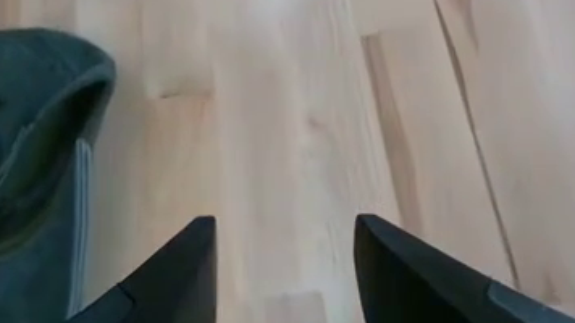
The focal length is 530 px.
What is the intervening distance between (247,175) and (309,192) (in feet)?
0.115

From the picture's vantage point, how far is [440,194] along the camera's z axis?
0.266m

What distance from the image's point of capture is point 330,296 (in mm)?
259

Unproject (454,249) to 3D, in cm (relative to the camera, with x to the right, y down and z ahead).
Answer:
(7.9, 4.2, 25.7)

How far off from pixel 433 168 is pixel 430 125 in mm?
24

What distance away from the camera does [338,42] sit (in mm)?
302

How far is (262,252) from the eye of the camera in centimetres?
27.1

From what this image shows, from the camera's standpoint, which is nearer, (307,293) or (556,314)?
(556,314)

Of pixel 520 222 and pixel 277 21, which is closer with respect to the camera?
pixel 520 222

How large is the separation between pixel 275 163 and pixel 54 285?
0.438ft

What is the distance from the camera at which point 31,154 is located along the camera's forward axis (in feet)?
0.890

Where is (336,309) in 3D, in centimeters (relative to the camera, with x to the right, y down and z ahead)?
(2.3, 7.1, 25.6)

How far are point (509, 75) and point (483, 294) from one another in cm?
23.3

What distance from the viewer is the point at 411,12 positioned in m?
0.300

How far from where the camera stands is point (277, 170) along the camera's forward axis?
0.284 metres

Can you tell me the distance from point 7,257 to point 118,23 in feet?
0.524

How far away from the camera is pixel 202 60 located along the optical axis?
0.314 meters

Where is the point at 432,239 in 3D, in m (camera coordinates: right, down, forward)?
(0.069, 0.038, 0.260)

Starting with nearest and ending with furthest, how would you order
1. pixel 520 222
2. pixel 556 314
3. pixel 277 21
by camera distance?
pixel 556 314, pixel 520 222, pixel 277 21

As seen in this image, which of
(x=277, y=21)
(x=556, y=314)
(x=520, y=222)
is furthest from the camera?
(x=277, y=21)

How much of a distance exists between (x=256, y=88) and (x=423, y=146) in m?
0.098

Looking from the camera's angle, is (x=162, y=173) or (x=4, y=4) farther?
(x=4, y=4)

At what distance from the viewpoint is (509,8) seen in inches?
11.47
